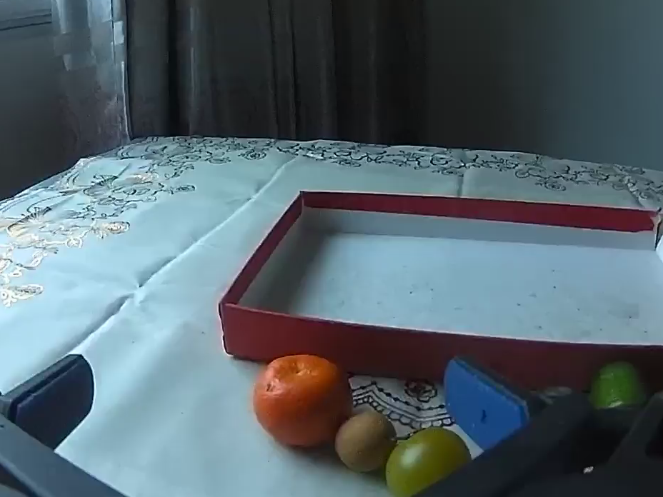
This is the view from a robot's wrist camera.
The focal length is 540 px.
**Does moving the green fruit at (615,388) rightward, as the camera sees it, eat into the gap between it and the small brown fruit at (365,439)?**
no

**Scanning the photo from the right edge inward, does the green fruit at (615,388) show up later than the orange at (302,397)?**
no

